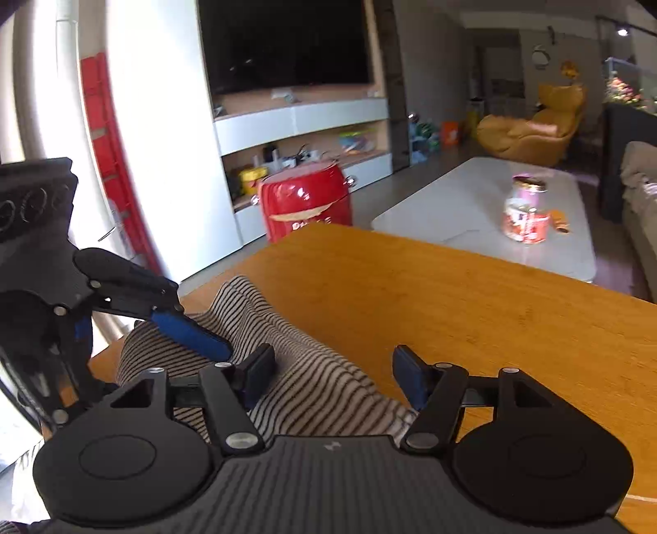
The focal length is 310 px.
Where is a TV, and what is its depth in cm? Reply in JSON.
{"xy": [283, 41], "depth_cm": 163.1}
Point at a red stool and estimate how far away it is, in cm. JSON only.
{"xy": [306, 201], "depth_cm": 77.2}
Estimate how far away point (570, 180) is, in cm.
107.4
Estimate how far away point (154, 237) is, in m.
1.46
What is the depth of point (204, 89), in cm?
128.9
